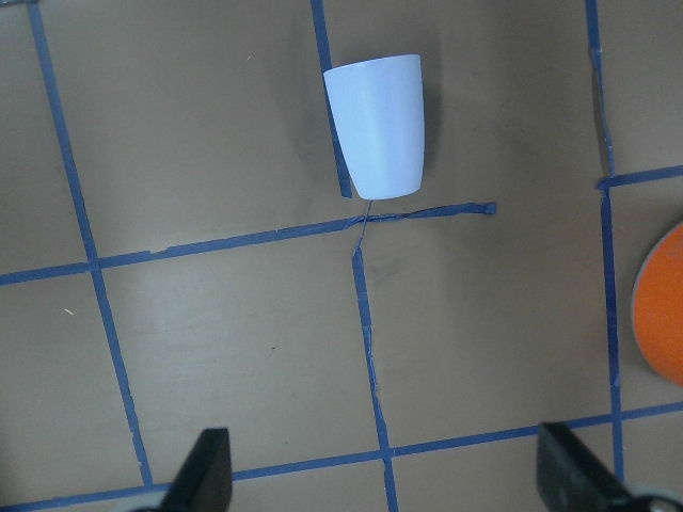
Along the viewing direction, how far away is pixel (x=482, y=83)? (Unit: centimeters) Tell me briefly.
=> Close to 44.1 centimeters.
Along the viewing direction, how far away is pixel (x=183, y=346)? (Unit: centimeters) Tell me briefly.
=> Close to 48.1 centimeters.
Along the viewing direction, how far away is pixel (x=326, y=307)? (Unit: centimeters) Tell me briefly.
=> Close to 47.6 centimeters.
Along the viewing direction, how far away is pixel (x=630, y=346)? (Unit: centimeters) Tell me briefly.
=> Close to 48.8 centimeters.
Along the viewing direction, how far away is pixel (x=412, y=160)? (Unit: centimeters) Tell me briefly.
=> Close to 40.1 centimeters.
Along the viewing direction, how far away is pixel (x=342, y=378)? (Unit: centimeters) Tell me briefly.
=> Close to 48.9 centimeters.
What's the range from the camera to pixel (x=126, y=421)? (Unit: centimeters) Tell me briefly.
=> Looks like 49.5 centimeters.
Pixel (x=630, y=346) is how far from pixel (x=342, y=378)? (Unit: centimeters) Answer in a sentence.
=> They're about 28.6 centimeters apart.
